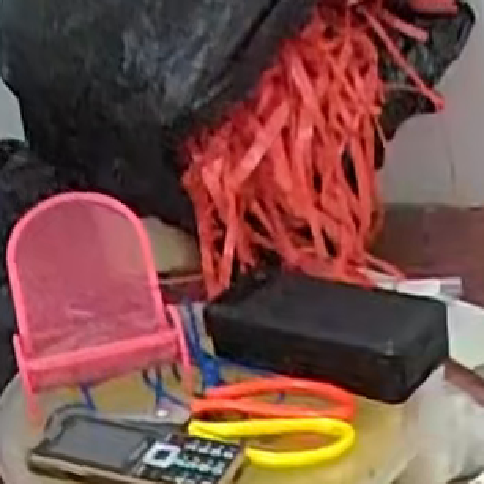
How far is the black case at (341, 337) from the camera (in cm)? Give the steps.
Edges: (203, 309), (449, 356)
Actual size ≈ 17.3 cm
Apparent size = √((449 − 203)² + (356 − 309)²) = 250 px
Focal length ≈ 1080 px
Depth = focal length × actual size ÷ apparent size = 1080 × 17.3 ÷ 250 = 74.7 cm
